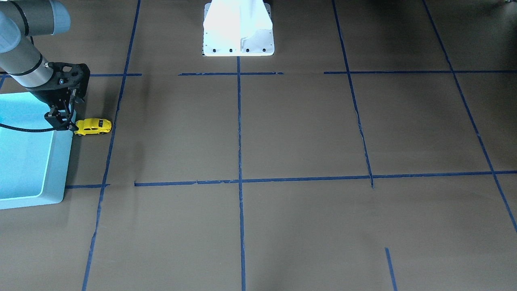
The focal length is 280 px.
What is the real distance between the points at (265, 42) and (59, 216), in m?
0.864
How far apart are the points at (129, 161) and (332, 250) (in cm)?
64.7
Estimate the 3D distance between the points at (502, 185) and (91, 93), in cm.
135.4
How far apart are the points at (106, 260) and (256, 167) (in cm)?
47.0
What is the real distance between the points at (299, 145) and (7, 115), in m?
0.927
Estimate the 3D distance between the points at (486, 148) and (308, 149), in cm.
59.0
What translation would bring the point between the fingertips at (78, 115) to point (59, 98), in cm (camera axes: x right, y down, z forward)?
3.1, -2.7, -11.6
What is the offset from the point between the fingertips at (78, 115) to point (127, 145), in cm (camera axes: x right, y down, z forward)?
10.0, 8.3, 7.9
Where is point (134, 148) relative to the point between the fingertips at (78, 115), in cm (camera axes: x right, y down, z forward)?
12.4, 9.3, 7.6
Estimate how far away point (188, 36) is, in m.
1.061
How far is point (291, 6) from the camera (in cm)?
114.0
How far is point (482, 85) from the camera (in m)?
1.022
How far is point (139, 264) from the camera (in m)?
0.731
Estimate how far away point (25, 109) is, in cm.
87.2
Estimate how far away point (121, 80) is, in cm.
96.2
